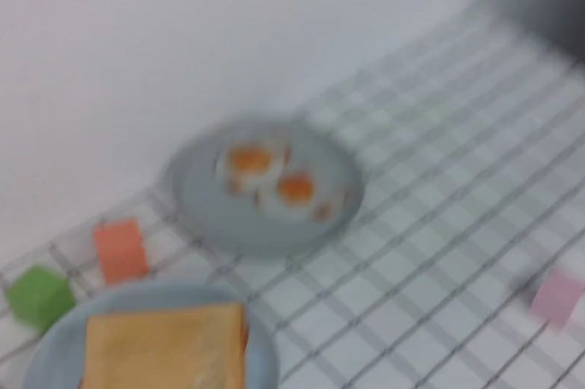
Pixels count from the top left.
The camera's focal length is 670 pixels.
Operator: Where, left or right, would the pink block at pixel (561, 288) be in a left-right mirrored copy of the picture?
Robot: left
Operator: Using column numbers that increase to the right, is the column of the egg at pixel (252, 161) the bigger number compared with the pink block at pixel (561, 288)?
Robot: no
